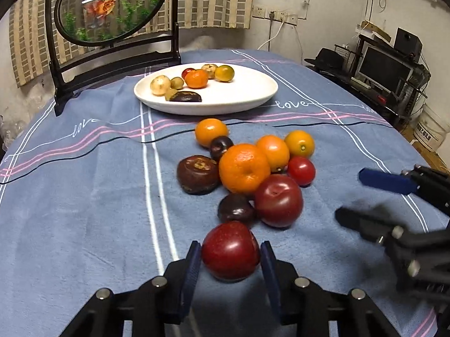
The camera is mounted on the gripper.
Q1. For a two-finger grasp, how wide is the dark red plum?
A1. Approx. 1.4 in.

Q2. Please report the distance between the lens and the red tomato.
A2. Approx. 7.1 in.

Q3. Need depth of the blue tablecloth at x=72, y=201 from the camera.
A3. Approx. 6.2 in.

